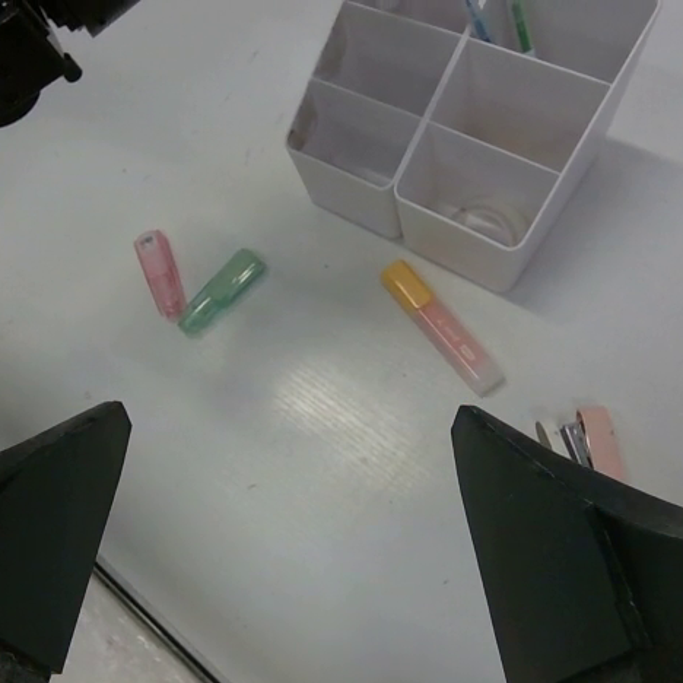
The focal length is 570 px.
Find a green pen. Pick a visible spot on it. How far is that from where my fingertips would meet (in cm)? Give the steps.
Where the fingertips would meet: at (286, 419), depth ≈ 14.9 cm
Green pen: at (245, 269), depth ≈ 46.0 cm
Forward = object depth - fingertip depth = 46.0 - 14.9 = 31.1 cm
Right of the fingertips ≈ -4.5 cm
Down from the fingertips ≈ -8.1 cm
Distance = √(forward² + right² + down²) = √(31.1² + (-4.5)² + (-8.1)²) = 32.5 cm
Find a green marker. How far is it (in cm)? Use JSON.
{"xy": [527, 50], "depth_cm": 36.8}
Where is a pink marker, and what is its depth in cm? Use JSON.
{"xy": [155, 254], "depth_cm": 48.5}
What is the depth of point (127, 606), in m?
0.41
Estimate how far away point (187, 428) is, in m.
0.44
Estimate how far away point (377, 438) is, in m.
0.40
